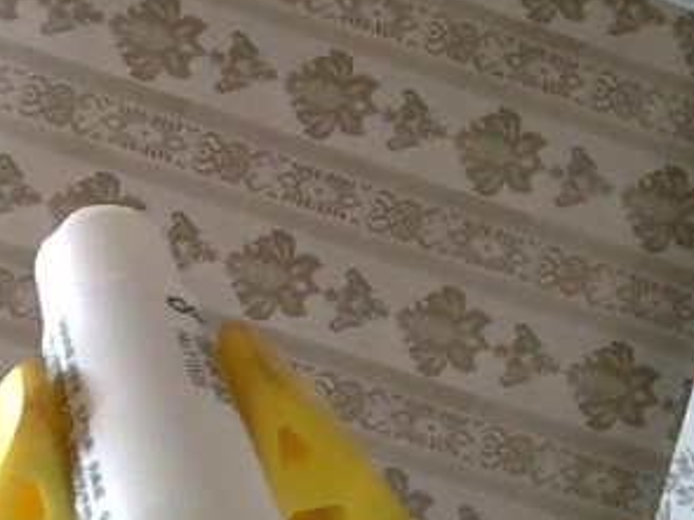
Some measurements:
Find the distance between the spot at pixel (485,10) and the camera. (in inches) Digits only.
28.1
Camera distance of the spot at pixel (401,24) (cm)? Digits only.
70.3
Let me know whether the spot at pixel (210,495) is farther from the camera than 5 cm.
Yes
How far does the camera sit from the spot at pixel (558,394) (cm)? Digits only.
71.6
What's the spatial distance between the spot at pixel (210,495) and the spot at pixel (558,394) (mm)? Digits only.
638
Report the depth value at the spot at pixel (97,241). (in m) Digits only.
0.143
